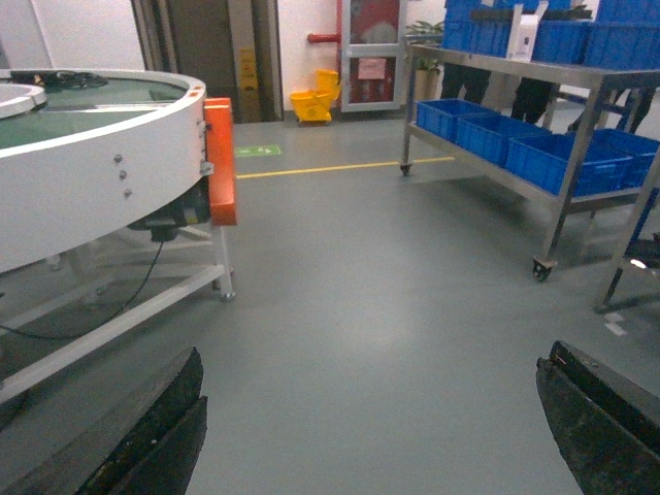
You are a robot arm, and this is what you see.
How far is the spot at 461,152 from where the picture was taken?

238 cm

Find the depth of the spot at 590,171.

175 cm

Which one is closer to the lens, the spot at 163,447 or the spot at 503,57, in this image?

the spot at 163,447

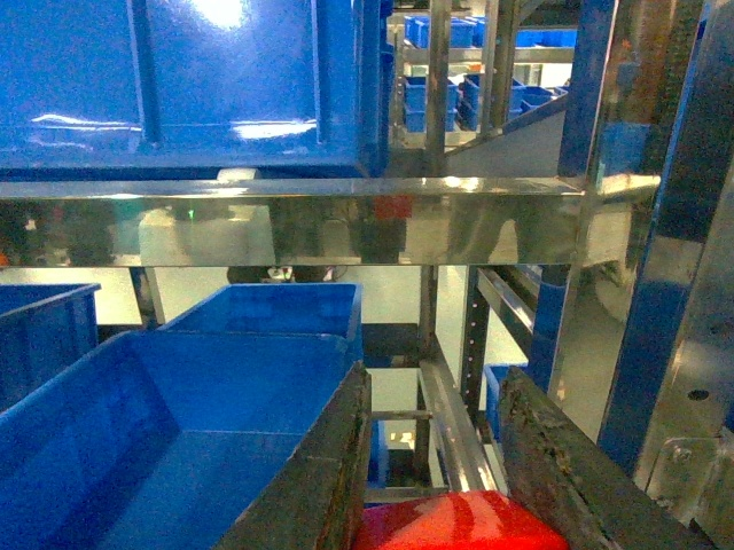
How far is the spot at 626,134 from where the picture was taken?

21 cm

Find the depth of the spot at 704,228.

25 cm

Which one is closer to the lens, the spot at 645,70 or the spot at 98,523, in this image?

the spot at 645,70

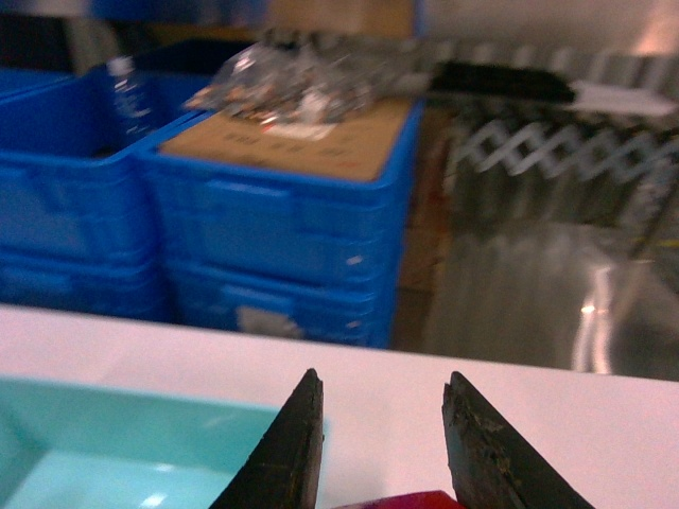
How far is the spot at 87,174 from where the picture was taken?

50 cm

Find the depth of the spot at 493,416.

8 cm

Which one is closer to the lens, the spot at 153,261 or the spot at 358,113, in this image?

the spot at 153,261

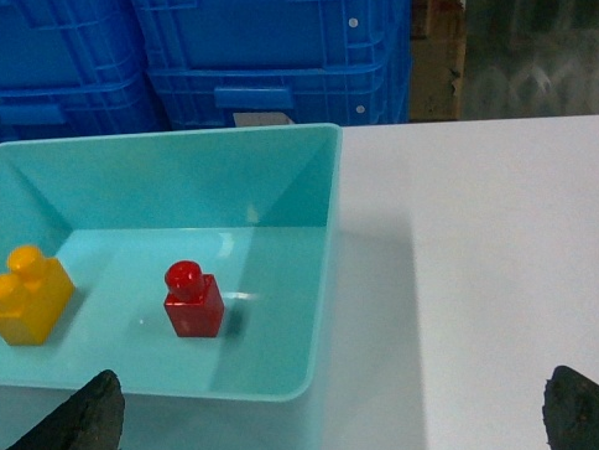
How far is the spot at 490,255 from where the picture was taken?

40 cm

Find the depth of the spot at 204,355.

35 cm

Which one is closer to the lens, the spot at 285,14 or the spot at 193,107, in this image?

the spot at 285,14

